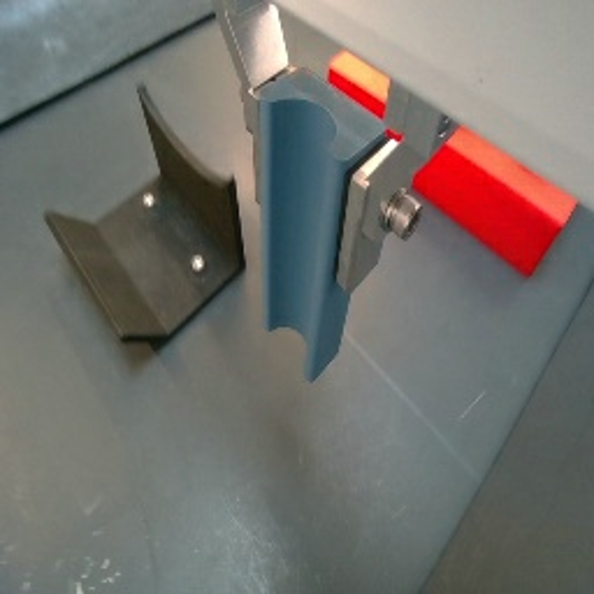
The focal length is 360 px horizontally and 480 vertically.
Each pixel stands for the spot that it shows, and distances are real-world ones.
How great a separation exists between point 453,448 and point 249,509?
0.139 m

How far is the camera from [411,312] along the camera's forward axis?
0.291 m

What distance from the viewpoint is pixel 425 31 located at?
68mm

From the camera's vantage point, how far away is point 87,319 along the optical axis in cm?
28.7

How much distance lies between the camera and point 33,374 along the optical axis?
267 millimetres

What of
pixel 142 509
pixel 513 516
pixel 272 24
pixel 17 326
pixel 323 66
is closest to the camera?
pixel 272 24

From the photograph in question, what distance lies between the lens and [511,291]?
299 millimetres

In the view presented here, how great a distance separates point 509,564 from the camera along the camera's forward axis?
0.609 feet

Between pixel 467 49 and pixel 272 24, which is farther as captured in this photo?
pixel 272 24

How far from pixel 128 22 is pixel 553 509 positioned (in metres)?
0.540

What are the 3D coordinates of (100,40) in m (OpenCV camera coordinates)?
(-0.225, -0.231, 0.427)

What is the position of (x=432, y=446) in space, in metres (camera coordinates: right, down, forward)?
(0.096, 0.075, 0.244)

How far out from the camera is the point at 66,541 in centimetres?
21.9

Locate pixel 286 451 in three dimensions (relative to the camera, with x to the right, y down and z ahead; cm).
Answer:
(-0.2, 7.6, 24.3)

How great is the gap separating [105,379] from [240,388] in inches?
3.92

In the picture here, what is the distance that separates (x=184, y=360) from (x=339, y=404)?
0.384 feet

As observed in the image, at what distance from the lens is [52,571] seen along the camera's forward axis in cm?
21.2

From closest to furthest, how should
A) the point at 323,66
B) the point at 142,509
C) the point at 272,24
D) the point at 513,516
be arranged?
the point at 272,24, the point at 513,516, the point at 142,509, the point at 323,66

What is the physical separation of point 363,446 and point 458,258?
156 mm

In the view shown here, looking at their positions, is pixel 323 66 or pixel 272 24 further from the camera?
pixel 323 66

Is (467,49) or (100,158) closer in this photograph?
(467,49)

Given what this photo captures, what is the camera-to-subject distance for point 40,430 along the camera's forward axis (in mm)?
249

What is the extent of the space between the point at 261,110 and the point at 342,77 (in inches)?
10.27
